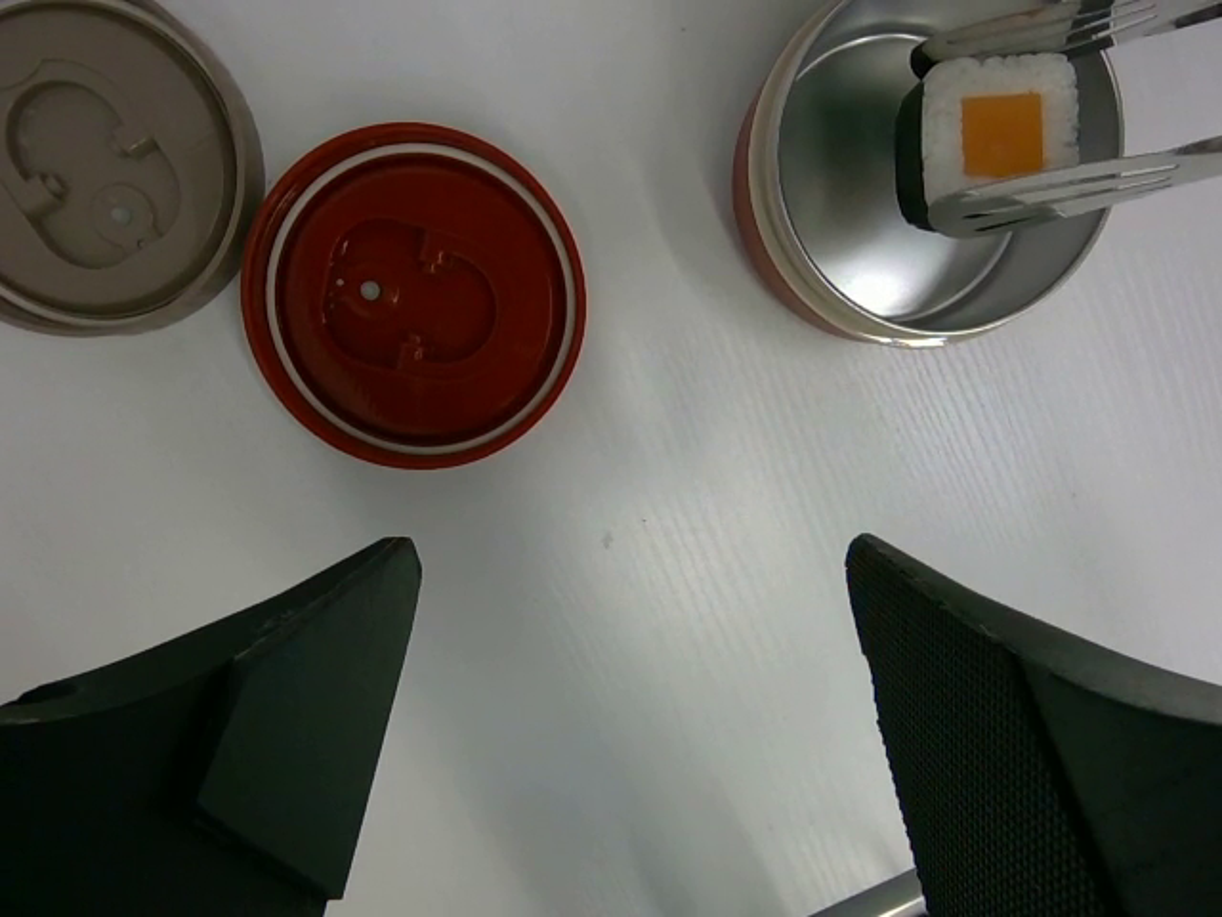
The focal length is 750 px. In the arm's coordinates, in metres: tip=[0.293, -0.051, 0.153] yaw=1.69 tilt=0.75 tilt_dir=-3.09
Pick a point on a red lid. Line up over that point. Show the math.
Red lid: pixel (413, 285)
Where the gripper would land: (606, 467)
Gap right in the image ≈ -0.069 m
Gap up in the image ≈ 0.068 m
Image right, in the arm's axes = (cos(yaw), sin(yaw)) = (cos(1.69), sin(1.69)) = (-0.119, 0.993)
Image up, in the arm's axes = (-sin(yaw), cos(yaw)) = (-0.993, -0.119)
Move = gap right × image right + gap up × image up = -0.069 × (-0.119, 0.993) + 0.068 × (-0.993, -0.119) = (-0.059, -0.077) m
New position = tip + move = (0.293, -0.051) + (-0.059, -0.077) = (0.234, -0.128) m
Length of the move = √((-0.059)² + (-0.077)²) = 0.097 m
Already lined up (within 0.02 m)? 0.097 ≥ 0.02, so no
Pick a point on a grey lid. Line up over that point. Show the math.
Grey lid: pixel (128, 151)
Where the gripper would land: (606, 467)
Gap right in the image ≈ -0.163 m
Gap up in the image ≈ 0.112 m
Image right, in the arm's axes = (cos(yaw), sin(yaw)) = (cos(1.69), sin(1.69)) = (-0.119, 0.993)
Image up, in the arm's axes = (-sin(yaw), cos(yaw)) = (-0.993, -0.119)
Move = gap right × image right + gap up × image up = -0.163 × (-0.119, 0.993) + 0.112 × (-0.993, -0.119) = (-0.092, -0.175) m
New position = tip + move = (0.293, -0.051) + (-0.092, -0.175) = (0.201, -0.226) m
Length of the move = √((-0.092)² + (-0.175)²) = 0.198 m
Already lined up (within 0.02 m)? 0.198 ≥ 0.02, so no
